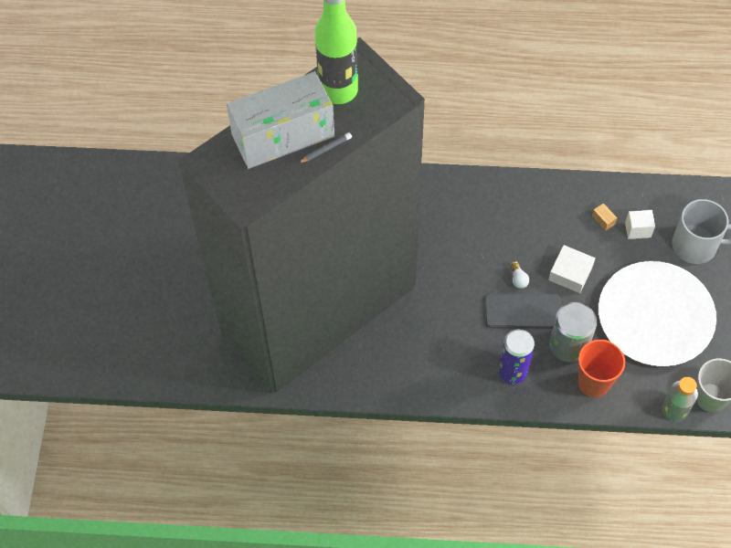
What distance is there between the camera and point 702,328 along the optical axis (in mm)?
2486

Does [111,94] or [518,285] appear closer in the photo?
[518,285]

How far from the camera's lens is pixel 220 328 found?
246.9cm

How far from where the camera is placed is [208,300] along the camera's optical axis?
8.339ft

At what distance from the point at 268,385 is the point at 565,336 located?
0.548 m

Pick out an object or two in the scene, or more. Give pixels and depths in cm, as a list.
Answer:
- pen (326, 147): 196.3 cm
- block (640, 224): 255.5 cm

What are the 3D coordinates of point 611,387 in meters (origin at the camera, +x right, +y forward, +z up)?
(0.455, 2.447, -0.210)

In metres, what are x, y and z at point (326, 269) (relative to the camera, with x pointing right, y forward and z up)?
(-0.065, 2.208, 0.007)

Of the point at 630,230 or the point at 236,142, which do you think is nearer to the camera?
the point at 236,142

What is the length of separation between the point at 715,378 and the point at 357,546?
2.823 ft

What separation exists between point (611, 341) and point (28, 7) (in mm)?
2306

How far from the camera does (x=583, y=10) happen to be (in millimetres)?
3954

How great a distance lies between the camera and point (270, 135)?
1.907 meters

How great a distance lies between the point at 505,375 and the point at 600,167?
1.415 m

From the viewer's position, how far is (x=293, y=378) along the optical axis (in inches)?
96.79

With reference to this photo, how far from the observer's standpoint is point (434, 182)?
104.73 inches

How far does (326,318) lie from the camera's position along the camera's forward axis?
2358mm

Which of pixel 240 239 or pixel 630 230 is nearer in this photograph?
pixel 240 239
